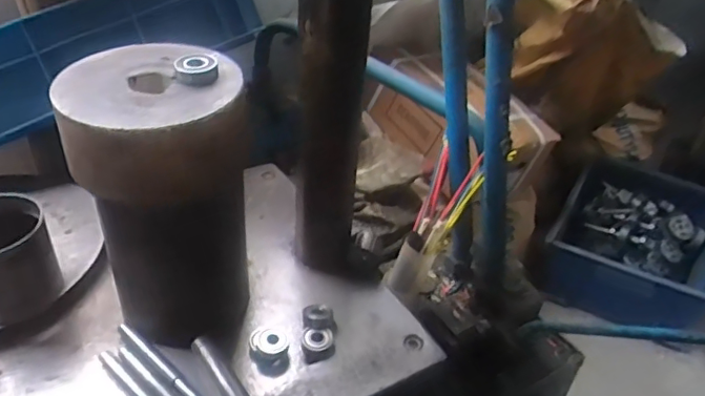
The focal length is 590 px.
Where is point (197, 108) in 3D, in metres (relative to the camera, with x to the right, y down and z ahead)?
(-0.115, -0.066, 0.427)

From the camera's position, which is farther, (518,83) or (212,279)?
(518,83)

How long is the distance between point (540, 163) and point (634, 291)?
29.2 centimetres

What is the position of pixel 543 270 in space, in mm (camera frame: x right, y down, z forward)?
(397, 151, 1253)

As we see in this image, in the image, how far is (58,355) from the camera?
54.4 cm

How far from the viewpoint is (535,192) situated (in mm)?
1210

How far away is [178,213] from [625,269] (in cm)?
93.6

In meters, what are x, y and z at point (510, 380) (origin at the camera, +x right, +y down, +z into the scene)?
(0.202, 0.235, 0.773)

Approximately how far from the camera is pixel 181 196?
0.47 m

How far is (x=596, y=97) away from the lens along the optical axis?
3.744ft

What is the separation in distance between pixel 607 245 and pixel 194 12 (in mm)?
957

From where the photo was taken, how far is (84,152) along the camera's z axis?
1.374ft

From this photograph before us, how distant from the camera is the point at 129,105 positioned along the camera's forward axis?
0.42 metres

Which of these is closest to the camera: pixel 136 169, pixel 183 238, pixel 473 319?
pixel 136 169

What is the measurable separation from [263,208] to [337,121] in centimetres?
22.0

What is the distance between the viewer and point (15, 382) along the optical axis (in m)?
0.52

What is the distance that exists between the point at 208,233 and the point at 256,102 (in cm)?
47.1

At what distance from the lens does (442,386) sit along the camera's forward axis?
0.71m

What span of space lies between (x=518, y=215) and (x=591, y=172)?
19.2 cm

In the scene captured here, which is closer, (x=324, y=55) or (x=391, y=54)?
(x=324, y=55)

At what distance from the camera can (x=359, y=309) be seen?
618mm

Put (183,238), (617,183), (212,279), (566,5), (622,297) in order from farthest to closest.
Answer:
1. (617,183)
2. (622,297)
3. (566,5)
4. (212,279)
5. (183,238)

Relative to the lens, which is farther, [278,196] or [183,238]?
[278,196]
